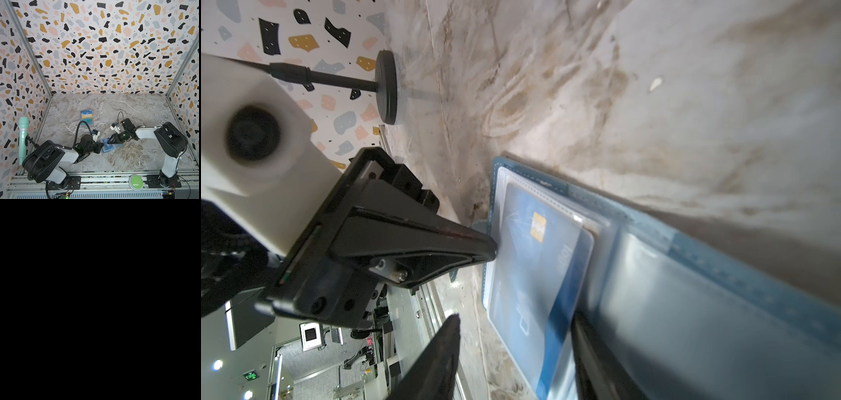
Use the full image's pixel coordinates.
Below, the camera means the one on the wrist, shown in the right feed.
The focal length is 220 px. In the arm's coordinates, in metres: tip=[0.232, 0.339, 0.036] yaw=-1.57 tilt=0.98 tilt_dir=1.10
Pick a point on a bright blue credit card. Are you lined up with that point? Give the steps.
Bright blue credit card: pixel (533, 277)
Spot straight below the gripper: (541, 314)
Offset right in the image ≈ -0.005 m
Offset up in the image ≈ 0.015 m
Image right, in the arm's axes = (cos(yaw), sin(yaw)) = (cos(-1.57), sin(-1.57)) = (0.001, -1.000)
Image up, in the arm's axes = (-sin(yaw), cos(yaw)) = (1.000, 0.001)
Move = offset right * image right + offset up * image up = -0.005 * (0.001, -1.000) + 0.015 * (1.000, 0.001) = (0.015, 0.005) m
Target = tip + move = (0.232, 0.339) + (0.015, 0.005) = (0.247, 0.344) m
Length of the move = sqrt(0.015^2 + 0.005^2) = 0.016 m
Lined up (within 0.02 m)? 0.016 < 0.02, so yes
